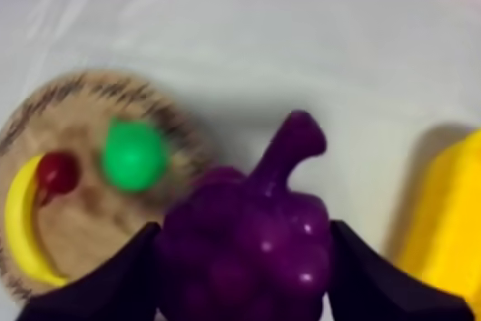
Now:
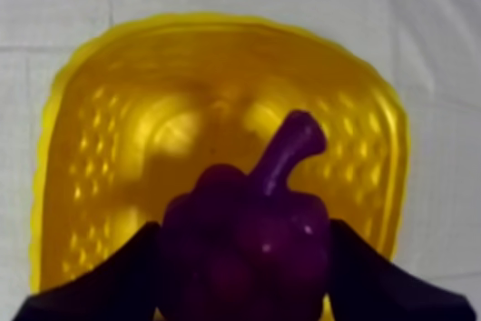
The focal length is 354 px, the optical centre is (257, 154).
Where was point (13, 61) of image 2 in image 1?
[345, 107]
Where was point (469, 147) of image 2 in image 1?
out of view
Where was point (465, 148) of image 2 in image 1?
out of view
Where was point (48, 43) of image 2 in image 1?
[374, 102]
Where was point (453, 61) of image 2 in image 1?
out of view
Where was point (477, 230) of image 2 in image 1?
out of view
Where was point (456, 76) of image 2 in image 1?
out of view
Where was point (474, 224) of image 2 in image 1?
out of view
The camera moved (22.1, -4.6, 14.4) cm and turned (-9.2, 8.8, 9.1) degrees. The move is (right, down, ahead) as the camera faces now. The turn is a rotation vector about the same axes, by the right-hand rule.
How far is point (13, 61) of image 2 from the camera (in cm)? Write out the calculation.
Same point in image 1: (345, 107)
Lens distortion: too large to triangulate
Depth ≈ 22.7 cm
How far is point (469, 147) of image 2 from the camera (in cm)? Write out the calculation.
Same point in image 1: out of view, so can't triangulate
Depth ≈ 29.7 cm
